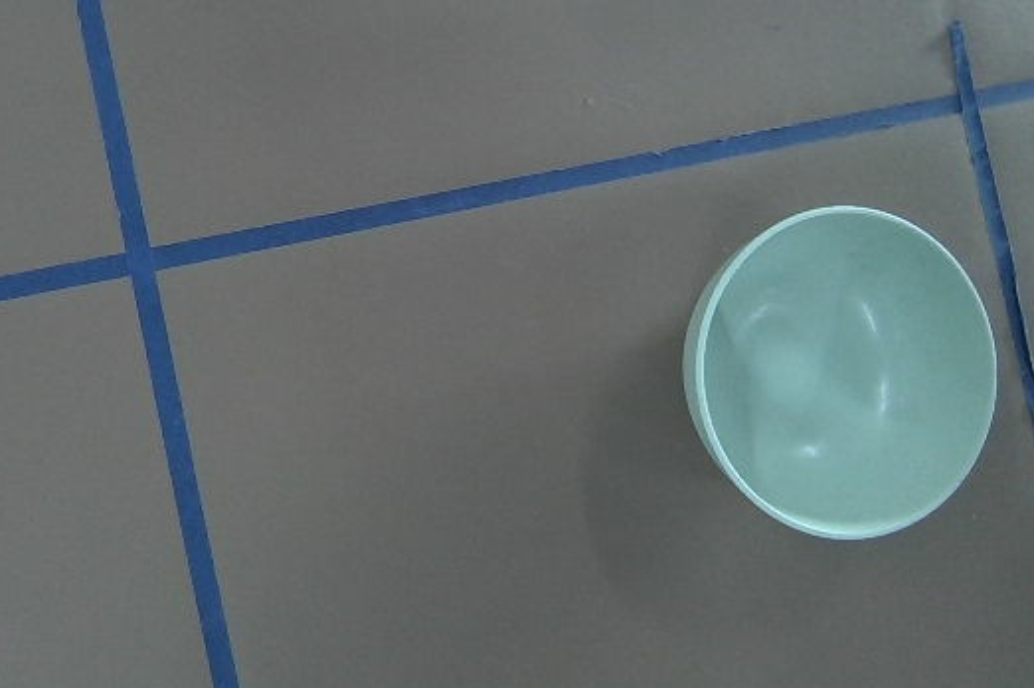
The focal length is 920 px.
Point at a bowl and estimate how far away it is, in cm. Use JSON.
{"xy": [839, 346], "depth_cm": 42.3}
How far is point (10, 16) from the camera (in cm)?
38.0
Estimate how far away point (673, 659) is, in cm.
41.2
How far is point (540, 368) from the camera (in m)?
0.41
